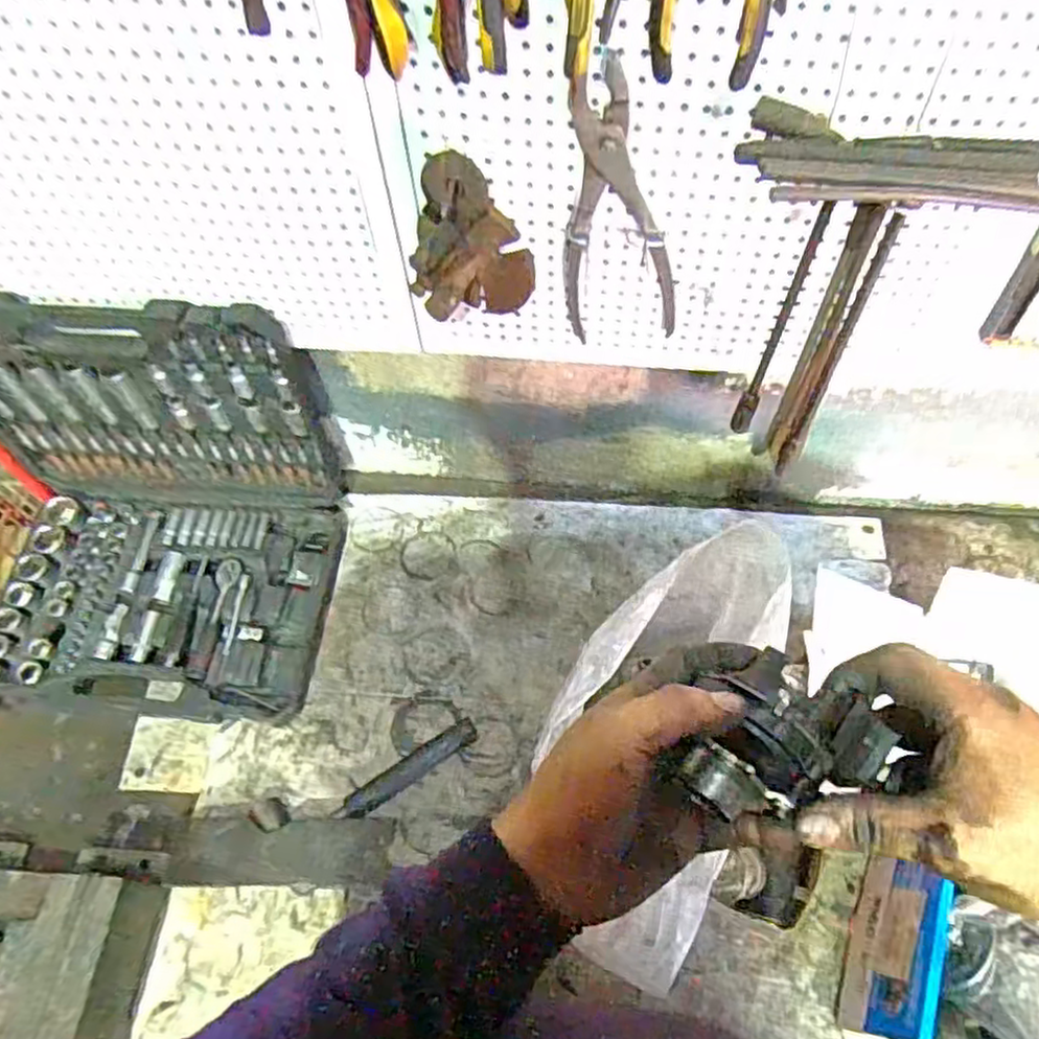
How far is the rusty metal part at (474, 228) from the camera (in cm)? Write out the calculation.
Endpoints: (448, 149), (448, 321)
Physical span ≈ 13.8 cm
Apparent span = 321 - 149 = 172 px
Focal length ≈ 730 px
Distance from the camera = focal length × physical span / apparent span = 730 × 13.8 / 172 = 58.6 cm
